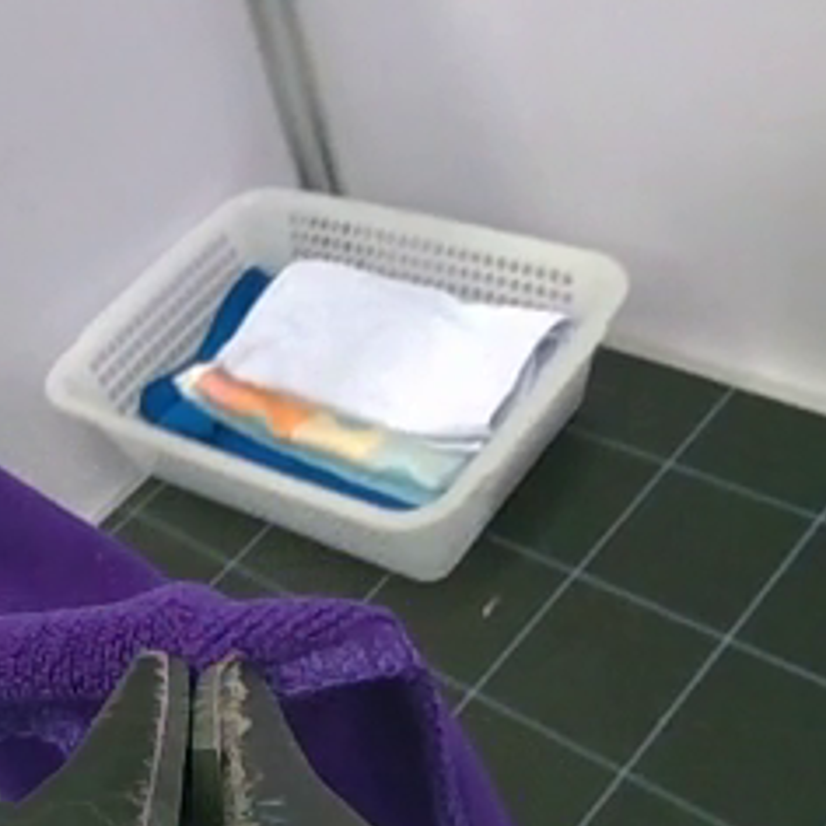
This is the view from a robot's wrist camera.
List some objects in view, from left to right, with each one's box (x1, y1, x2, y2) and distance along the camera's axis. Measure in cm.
1. white plastic basket: [46, 189, 626, 581]; 103.3 cm
2. blue towel: [140, 266, 416, 511]; 102.7 cm
3. white towel: [217, 259, 564, 438]; 97.8 cm

